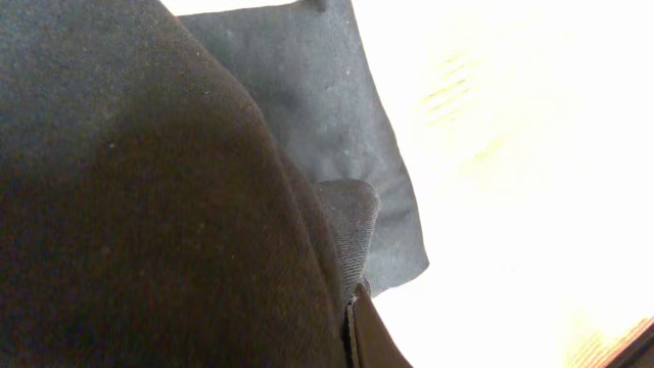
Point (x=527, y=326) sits 30.3 cm from the camera.
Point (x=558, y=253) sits 29.9 cm from the camera.
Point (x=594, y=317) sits 32.7 cm from the camera.
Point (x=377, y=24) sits 21.7 cm from the camera.
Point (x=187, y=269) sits 6.7 cm from the camera.
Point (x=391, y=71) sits 22.5 cm from the camera.
